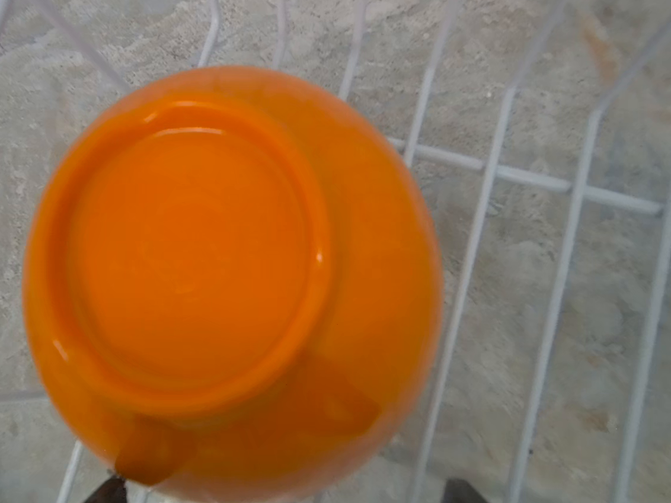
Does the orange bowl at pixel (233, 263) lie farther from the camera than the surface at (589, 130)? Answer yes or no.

No.

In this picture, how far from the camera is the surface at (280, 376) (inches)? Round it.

3 in.

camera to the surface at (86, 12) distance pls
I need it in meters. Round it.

0.17 m.

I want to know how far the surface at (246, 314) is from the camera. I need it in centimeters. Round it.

7 cm.

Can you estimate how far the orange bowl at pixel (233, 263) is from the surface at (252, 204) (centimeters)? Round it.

1 cm.

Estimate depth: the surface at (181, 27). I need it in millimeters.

169 mm.

